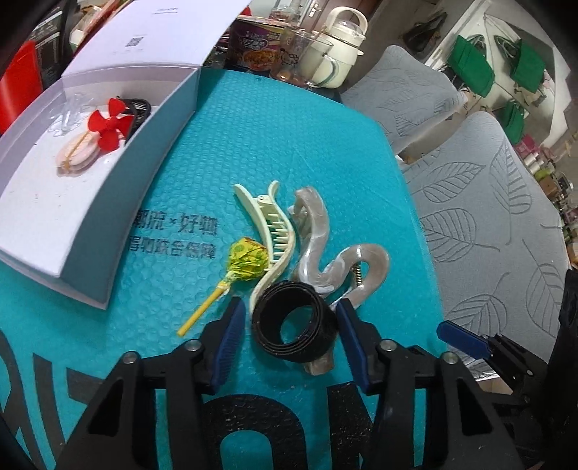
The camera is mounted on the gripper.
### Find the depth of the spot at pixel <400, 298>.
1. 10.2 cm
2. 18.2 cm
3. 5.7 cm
2. 18.2 cm

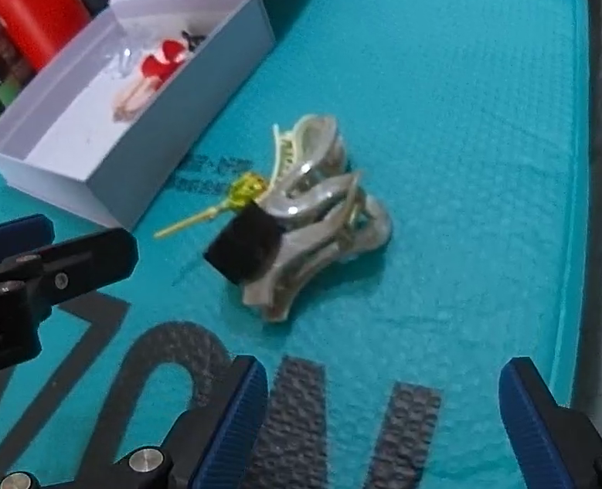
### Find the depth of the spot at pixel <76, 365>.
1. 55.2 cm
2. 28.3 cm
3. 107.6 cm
2. 28.3 cm

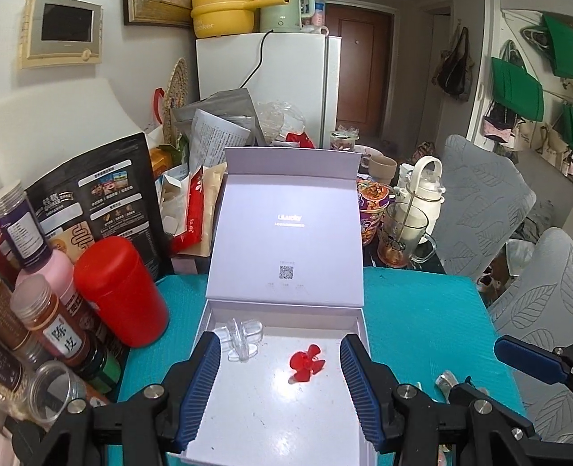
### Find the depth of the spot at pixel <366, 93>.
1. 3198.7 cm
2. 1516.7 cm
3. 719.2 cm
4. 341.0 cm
4. 341.0 cm

